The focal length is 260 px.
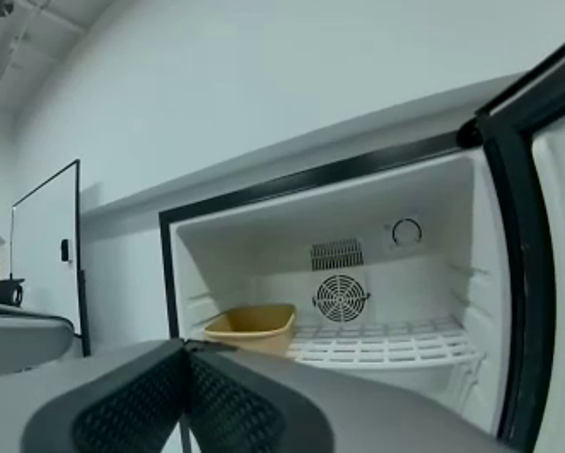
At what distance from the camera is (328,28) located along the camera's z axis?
0.729m

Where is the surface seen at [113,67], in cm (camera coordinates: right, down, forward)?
(-89.6, -93.2, 108.7)

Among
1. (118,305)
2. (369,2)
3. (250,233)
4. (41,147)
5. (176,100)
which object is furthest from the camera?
(41,147)

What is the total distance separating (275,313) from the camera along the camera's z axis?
439mm

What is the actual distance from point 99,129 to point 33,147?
121.6cm

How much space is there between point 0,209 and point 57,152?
53.29 inches

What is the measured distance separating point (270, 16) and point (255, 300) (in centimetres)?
94.2

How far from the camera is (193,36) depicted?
900 millimetres

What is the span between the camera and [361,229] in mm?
450

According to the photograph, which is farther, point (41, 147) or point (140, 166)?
point (41, 147)

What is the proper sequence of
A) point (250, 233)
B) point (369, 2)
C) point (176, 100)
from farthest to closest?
1. point (176, 100)
2. point (369, 2)
3. point (250, 233)

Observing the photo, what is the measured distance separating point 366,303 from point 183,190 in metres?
0.852

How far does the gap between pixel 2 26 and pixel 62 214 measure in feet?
6.517

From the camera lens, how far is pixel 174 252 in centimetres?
33.6

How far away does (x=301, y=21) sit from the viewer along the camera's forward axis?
0.757 meters

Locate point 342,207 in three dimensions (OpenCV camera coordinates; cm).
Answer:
(7.7, -2.3, 34.4)

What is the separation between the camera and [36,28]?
40.16 inches

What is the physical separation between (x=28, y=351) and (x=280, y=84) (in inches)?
34.69

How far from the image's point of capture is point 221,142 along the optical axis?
2.766ft

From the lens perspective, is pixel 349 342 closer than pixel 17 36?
Yes

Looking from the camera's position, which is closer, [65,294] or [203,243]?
[203,243]

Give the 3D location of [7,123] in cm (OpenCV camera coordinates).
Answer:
(-294.9, -118.1, 162.7)

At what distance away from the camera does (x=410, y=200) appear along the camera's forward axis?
1.147 feet
